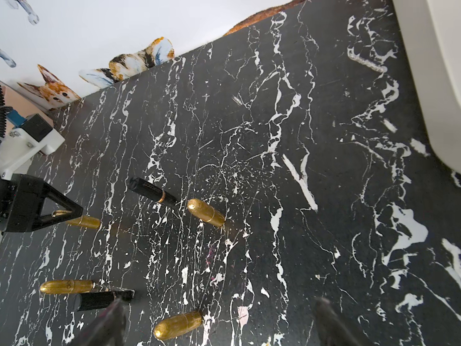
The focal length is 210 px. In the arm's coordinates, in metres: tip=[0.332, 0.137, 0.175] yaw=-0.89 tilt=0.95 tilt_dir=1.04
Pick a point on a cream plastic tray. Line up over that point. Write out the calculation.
Cream plastic tray: pixel (453, 129)
Going straight down, the gripper lands at: (289, 297)
Error right in the image ≈ 0.149 m
Error up in the image ≈ 0.117 m
Image right, in the arm's axes = (cos(yaw), sin(yaw)) = (cos(-0.89), sin(-0.89)) = (0.629, -0.777)
Image up, in the arm's axes = (-sin(yaw), cos(yaw)) = (0.777, 0.629)
Move = error right × image right + error up × image up = 0.149 × (0.629, -0.777) + 0.117 × (0.777, 0.629) = (0.185, -0.042) m
Target = tip + move = (0.332, 0.137) + (0.185, -0.042) = (0.517, 0.095) m
Distance to move = √(0.185² + (-0.042)²) = 0.190 m
Already lined up (within 0.02 m)? 0.190 ≥ 0.02, so no
